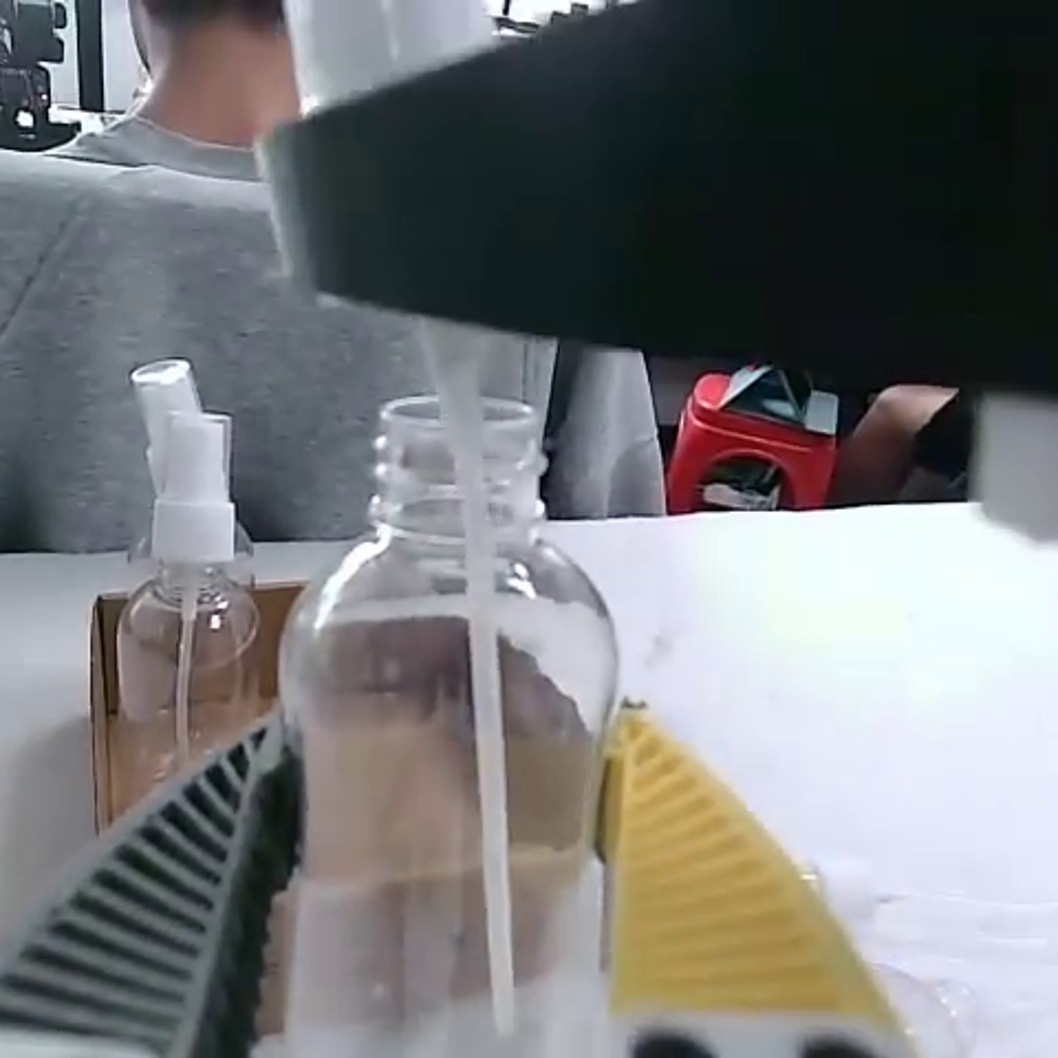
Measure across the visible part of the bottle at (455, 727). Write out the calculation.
Physical span ≈ 3.7 cm
Edge pixels: (289, 727), (607, 727)
Apparent span = 607 − 289 = 318 px
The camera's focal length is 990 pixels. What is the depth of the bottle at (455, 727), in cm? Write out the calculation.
Depth = focal length × physical span ÷ apparent span = 990 × 3.7 ÷ 318 = 11.5 cm
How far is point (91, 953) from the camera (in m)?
0.09
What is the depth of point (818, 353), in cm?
6.7
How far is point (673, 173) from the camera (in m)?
0.07
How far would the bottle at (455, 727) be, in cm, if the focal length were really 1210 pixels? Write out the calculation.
Depth = focal length × physical span ÷ apparent span = 1210 × 3.7 ÷ 318 = 14.1 cm
